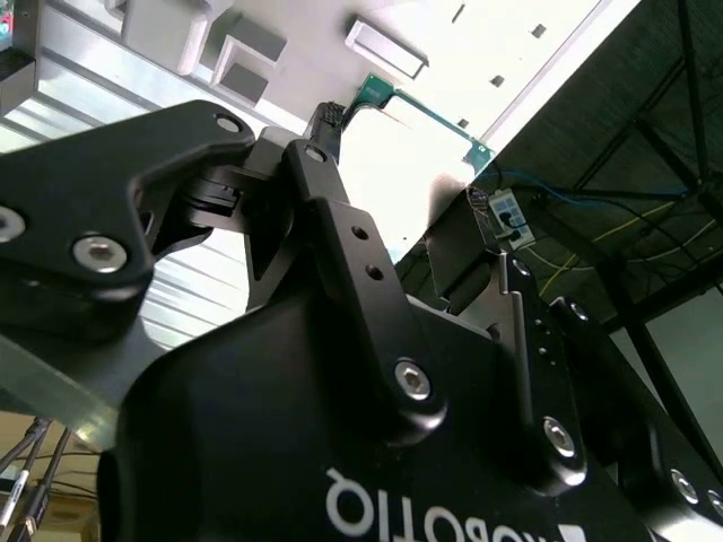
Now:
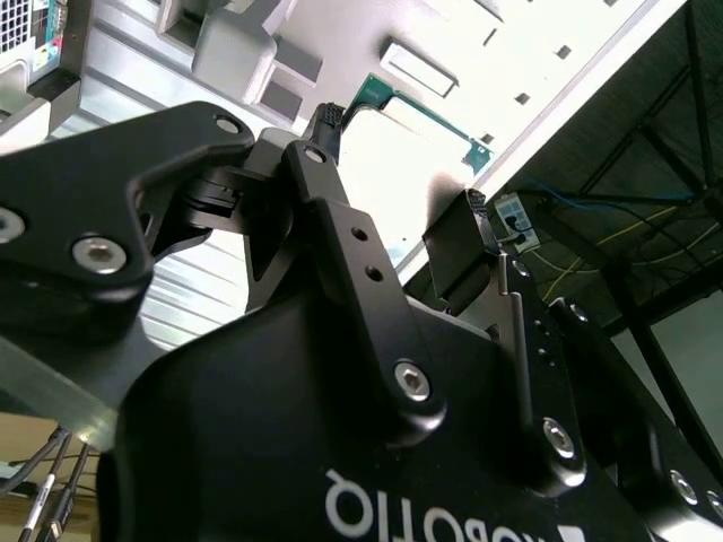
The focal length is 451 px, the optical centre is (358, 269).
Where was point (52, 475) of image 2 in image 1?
[26, 472]
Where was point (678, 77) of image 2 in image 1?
[673, 70]
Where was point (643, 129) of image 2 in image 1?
[638, 123]
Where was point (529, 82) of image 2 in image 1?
[504, 64]
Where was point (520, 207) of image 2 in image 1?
[514, 203]
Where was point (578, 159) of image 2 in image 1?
[573, 154]
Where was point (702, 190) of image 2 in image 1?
[696, 184]
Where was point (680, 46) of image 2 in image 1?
[674, 39]
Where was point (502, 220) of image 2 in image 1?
[496, 216]
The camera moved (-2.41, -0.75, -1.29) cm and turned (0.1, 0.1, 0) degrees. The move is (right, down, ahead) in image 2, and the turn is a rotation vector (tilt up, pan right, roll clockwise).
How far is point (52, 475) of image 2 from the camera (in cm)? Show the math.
Match in image 1: (26, 472)
Lens distortion: small
With the camera's turn undone = (26, 472) rotated by (-0.1, -0.1, 0) degrees = (25, 473)
Parallax in x = 25 − 52 = -27 px
Pixels from centre = 25 − 358 = -333 px
Depth = (focal length × move right − pixels from centre × move ahead) ÷ parallax = (451 × (-2.41) − (-333) × (-1.29)) ÷ (-27) = (-1086.91 − 429.57) ÷ (-27) = -1516.48 ÷ (-27) = 56.2 cm
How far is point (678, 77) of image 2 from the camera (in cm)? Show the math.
Match in image 1: (673, 70)
Lens distortion: small
With the camera's turn undone = (673, 70) rotated by (-0.1, -0.1, 0) degrees = (672, 71)
Parallax in x = 672 − 678 = -6 px, too small to triangulate
Depth ≈ 108.6 cm
